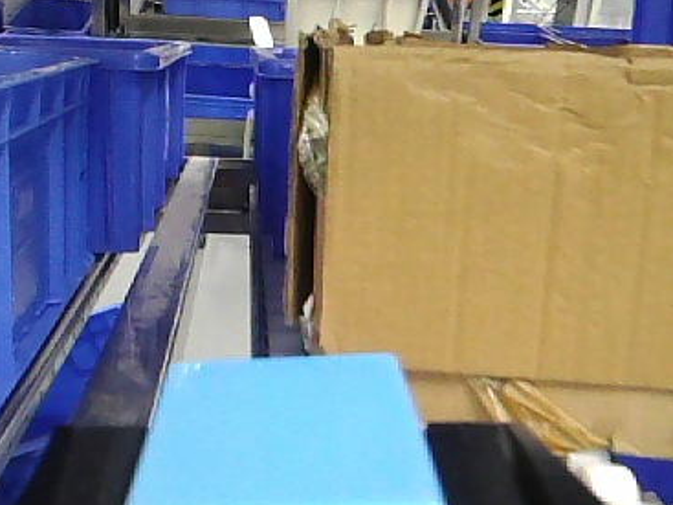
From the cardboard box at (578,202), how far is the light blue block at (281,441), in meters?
approx 0.360m

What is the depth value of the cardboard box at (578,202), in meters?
Depth: 0.431m.

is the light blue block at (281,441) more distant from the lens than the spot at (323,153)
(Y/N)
N

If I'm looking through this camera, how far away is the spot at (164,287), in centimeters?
Roughly 60.2cm from the viewpoint.

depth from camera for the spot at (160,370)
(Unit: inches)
About 18.9in.

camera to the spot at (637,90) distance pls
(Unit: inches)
16.5in from the camera.

